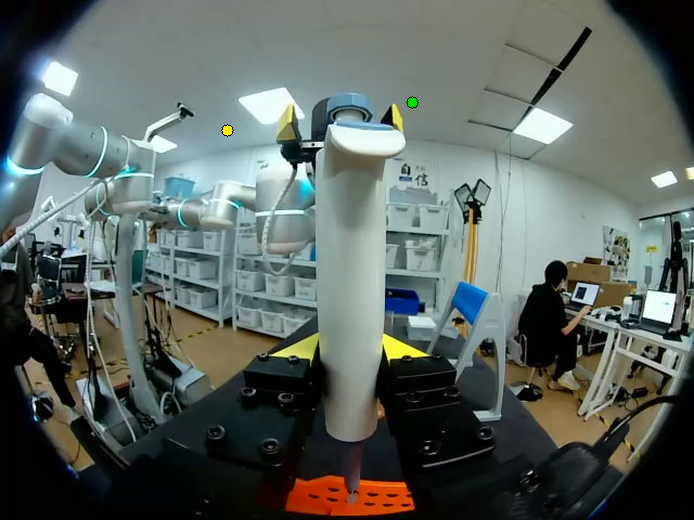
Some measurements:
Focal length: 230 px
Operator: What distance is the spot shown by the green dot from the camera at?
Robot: 1.89m
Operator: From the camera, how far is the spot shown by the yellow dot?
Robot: 2.55m
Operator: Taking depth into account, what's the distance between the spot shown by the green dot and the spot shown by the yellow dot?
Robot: 2.47m
